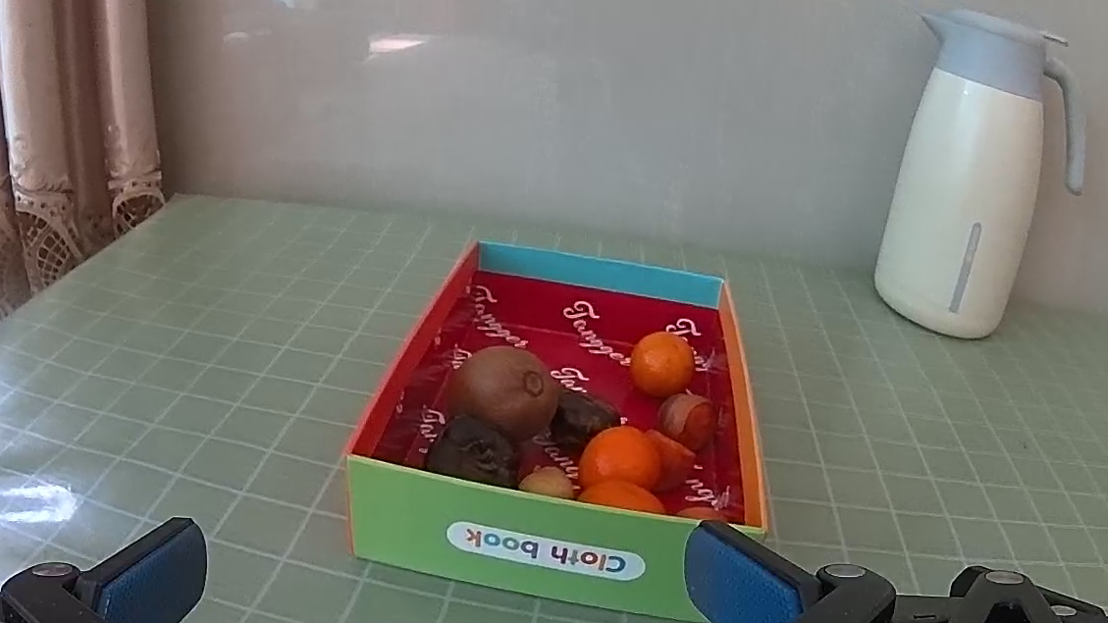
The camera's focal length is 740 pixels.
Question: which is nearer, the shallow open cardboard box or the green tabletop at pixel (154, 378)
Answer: shallow open cardboard box

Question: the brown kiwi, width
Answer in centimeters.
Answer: 5.0

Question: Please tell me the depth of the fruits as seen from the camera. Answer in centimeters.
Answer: 31.5

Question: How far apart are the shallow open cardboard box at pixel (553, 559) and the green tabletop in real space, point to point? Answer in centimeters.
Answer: 26.5

